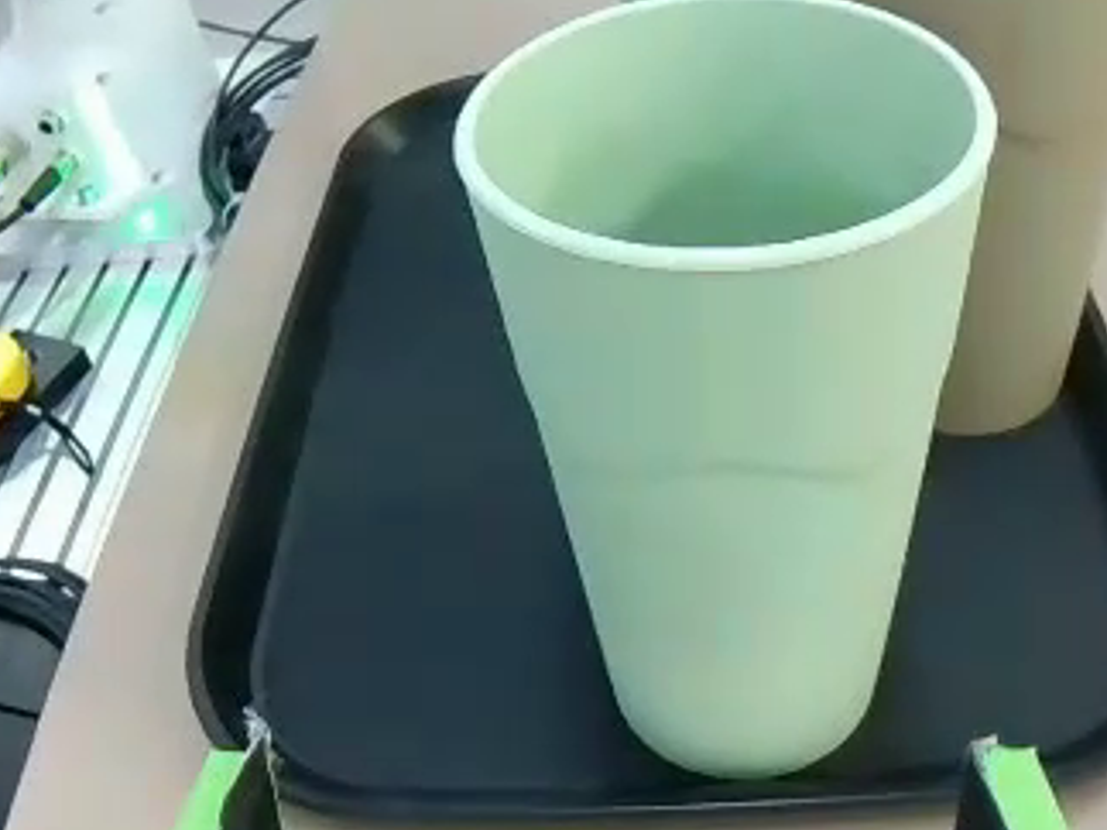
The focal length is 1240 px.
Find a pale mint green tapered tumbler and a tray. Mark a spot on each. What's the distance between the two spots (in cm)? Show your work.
Pale mint green tapered tumbler: at (728, 183), depth ≈ 24.3 cm
Tray: at (392, 608), depth ≈ 33.1 cm
Offset in the image plane ≈ 12.6 cm
Depth offset = 33.1 - 24.3 = 8.8 cm
Distance = √(offset in the image plane² + depth offset²) = √(12.6² + 8.8²) = 15.4 cm
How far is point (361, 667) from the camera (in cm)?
31.8
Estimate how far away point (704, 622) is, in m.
0.23
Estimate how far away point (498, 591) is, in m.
0.33
